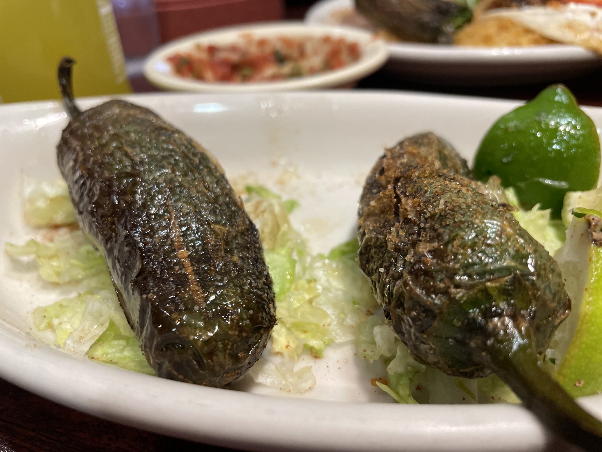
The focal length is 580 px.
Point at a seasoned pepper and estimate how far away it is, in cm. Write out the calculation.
Location: (168, 239)
Edges: (67, 58), (242, 374)
Size in the image = √((242 - 67)² + (374 - 58)²) = 361 px
Real size ≈ 8.3 cm
Distance from the camera = focal length × real size / size in the image = 580 × 8.3 / 361 = 13.3 cm
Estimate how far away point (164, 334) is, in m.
0.12
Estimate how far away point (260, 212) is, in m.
0.17
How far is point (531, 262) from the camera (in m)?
0.12
